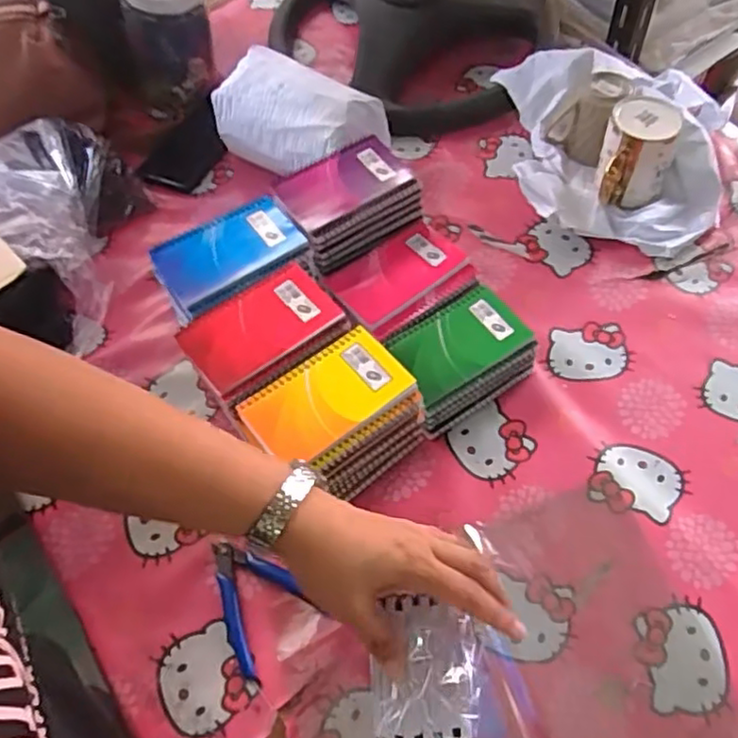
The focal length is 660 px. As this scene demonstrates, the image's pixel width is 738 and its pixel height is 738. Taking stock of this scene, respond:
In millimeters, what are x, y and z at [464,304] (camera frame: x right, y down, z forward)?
(99, -63, 659)

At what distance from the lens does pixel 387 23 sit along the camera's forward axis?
93.0cm

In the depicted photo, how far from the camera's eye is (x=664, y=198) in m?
0.746

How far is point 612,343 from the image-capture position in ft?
2.204

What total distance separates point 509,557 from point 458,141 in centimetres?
54.2

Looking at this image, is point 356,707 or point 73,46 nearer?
point 356,707

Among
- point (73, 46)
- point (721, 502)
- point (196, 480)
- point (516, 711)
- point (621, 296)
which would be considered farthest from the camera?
point (73, 46)

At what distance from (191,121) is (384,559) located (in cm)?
74.4

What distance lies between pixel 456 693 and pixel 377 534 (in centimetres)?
10.8

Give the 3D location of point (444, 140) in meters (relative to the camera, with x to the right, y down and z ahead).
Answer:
(0.103, -0.292, 0.859)

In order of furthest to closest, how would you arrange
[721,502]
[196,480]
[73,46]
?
[73,46], [721,502], [196,480]

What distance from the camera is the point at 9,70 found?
81.6cm

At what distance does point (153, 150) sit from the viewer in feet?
3.062

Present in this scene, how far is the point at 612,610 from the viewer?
52.9 centimetres

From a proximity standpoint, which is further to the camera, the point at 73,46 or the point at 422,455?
the point at 73,46

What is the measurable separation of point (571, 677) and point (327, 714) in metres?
0.196

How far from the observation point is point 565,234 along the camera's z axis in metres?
0.747

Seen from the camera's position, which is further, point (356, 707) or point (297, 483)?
point (356, 707)

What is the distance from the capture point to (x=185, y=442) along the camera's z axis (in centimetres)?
39.8

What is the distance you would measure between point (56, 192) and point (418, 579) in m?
0.563

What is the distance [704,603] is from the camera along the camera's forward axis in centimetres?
52.0

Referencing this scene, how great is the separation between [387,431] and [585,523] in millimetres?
196

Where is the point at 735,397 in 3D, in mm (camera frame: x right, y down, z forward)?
(366, 29, 620)
